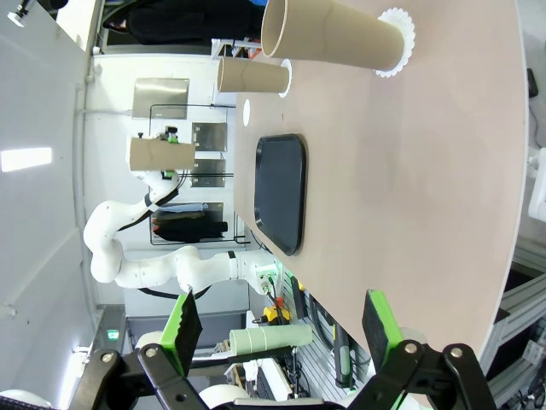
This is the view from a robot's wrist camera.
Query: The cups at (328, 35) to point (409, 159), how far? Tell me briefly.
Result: The cups at (328, 35) and point (409, 159) are 16.5 centimetres apart.
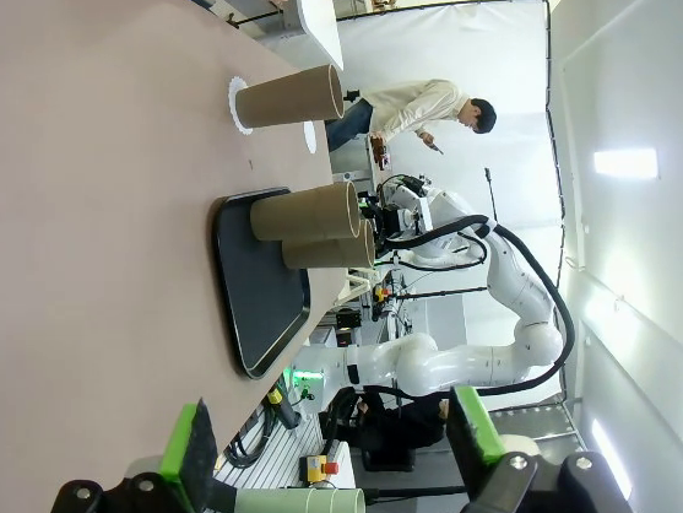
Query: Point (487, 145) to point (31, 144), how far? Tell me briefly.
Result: Point (487, 145) and point (31, 144) are 335.0 centimetres apart.
